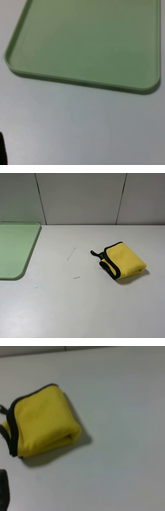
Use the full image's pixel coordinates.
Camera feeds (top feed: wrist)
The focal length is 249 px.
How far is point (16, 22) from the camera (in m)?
0.476
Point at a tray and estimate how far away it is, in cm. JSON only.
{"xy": [89, 35], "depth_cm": 46.3}
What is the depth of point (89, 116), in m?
0.382
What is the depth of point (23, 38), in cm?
45.2
